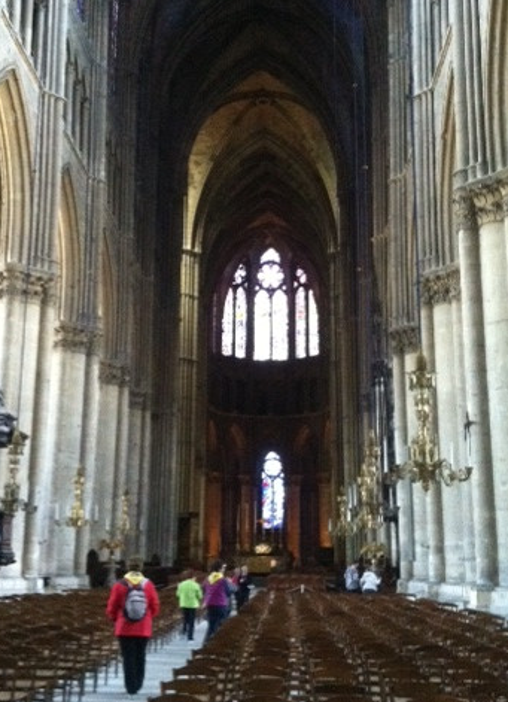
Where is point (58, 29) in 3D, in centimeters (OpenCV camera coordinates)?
(-598, -986, 2970)

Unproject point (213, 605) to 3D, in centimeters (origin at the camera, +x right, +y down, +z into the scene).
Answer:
(-82, 518, 1999)

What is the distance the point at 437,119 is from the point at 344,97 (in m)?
25.0

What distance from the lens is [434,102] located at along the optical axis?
2838cm

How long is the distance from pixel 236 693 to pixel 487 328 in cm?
1314

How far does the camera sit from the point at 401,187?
115 ft

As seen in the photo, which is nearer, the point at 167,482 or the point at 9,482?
the point at 9,482

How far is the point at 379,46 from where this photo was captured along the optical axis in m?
41.5

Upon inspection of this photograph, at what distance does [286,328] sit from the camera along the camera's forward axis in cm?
7795

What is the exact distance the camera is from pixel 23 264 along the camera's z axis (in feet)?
89.7

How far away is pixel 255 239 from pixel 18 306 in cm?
5158

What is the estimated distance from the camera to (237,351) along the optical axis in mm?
77382

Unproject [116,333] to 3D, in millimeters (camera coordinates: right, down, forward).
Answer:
(-5771, -754, 41094)

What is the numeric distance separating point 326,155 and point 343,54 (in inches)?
515

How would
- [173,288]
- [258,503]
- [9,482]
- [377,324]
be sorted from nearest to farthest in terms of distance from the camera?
[9,482] < [377,324] < [173,288] < [258,503]

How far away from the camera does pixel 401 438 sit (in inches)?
1348

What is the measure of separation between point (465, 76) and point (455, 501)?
10947mm

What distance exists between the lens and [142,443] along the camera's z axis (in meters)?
47.1

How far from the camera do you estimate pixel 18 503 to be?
939 inches

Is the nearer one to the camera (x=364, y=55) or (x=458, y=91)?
(x=458, y=91)

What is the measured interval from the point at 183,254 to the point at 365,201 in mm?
18085

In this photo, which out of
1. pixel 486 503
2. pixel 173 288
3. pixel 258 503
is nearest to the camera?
pixel 486 503
